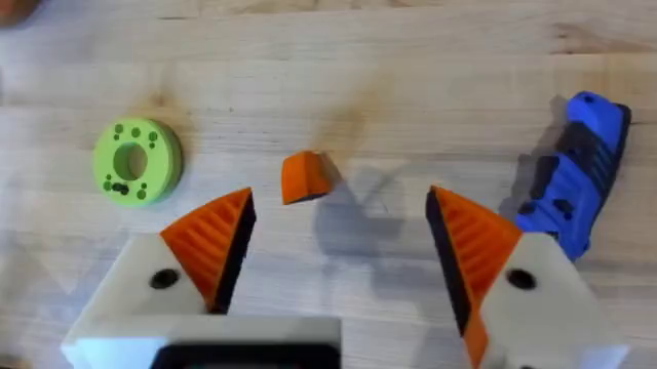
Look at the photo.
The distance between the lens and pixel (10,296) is 41.5 cm.
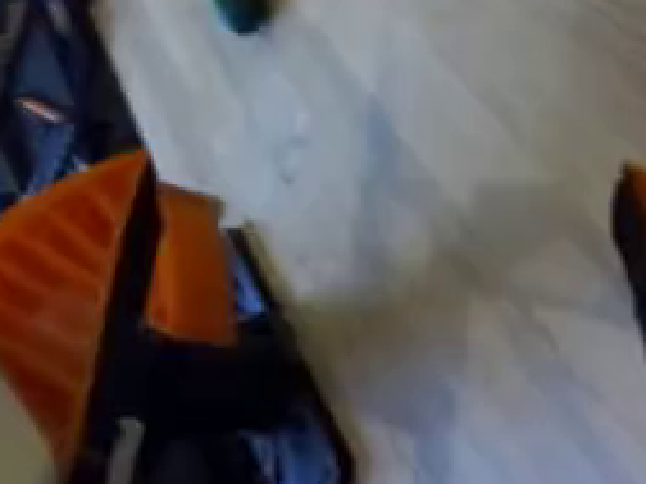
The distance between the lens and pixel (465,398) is 40.4 cm.
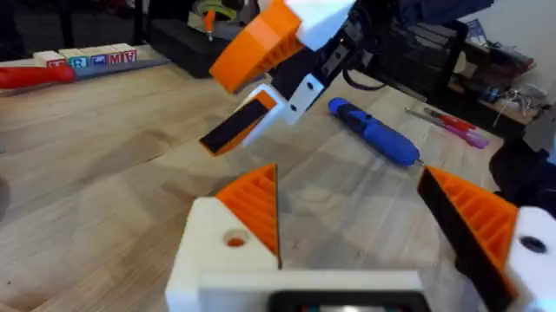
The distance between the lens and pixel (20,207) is 30.5 cm.
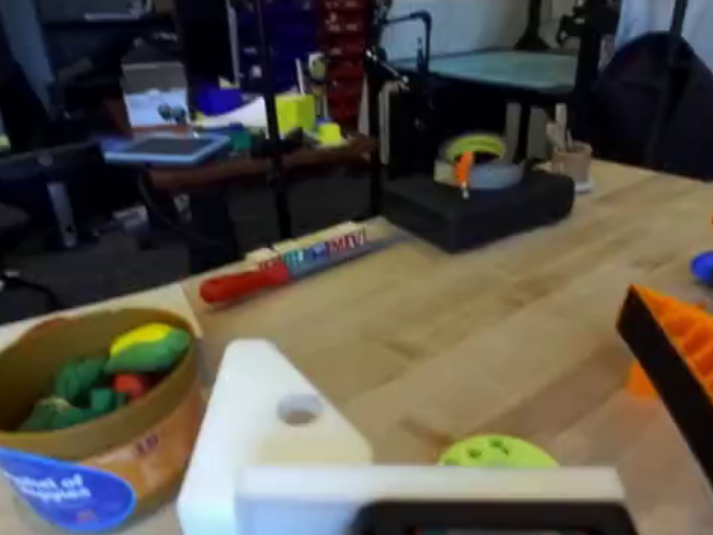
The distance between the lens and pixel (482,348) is 51.9 cm.
